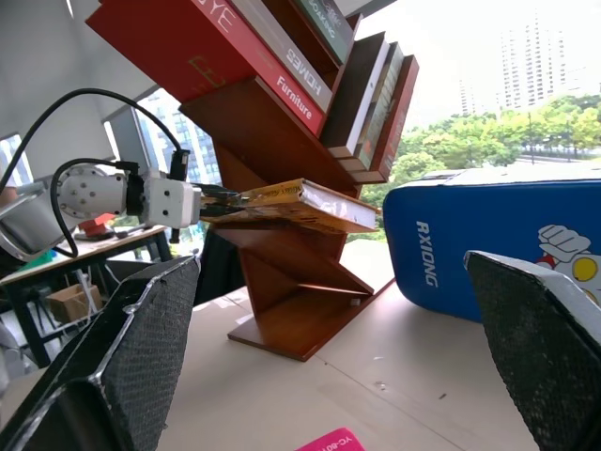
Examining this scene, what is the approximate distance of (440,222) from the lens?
17.19 inches

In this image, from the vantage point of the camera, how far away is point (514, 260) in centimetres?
8.6

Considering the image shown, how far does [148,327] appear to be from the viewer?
71 millimetres

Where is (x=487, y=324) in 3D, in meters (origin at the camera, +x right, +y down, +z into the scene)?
(0.048, 0.025, 0.091)

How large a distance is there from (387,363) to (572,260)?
0.725 feet

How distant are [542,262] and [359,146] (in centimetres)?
22.8

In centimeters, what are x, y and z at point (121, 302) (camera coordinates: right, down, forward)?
(-3.3, 1.5, 7.1)

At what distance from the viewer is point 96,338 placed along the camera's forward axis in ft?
0.206

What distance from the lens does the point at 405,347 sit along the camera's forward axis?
461 millimetres

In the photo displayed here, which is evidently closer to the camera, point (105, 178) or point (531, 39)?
point (105, 178)

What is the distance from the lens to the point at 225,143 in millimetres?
489

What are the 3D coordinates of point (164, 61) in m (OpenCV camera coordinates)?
(-0.131, -0.164, 0.370)

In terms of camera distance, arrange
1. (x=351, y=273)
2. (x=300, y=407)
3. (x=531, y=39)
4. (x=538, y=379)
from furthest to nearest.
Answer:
(x=531, y=39), (x=351, y=273), (x=300, y=407), (x=538, y=379)

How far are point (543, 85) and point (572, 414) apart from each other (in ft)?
3.513

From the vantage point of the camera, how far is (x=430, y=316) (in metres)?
0.512

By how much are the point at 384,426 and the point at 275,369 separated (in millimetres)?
172

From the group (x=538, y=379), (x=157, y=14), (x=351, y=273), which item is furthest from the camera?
(x=351, y=273)

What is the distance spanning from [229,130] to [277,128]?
0.231 feet

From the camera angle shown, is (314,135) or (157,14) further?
(314,135)

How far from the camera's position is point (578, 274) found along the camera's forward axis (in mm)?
351

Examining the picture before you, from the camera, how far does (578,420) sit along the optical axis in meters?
0.062

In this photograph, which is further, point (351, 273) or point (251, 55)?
point (351, 273)

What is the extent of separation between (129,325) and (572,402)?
3.02 inches
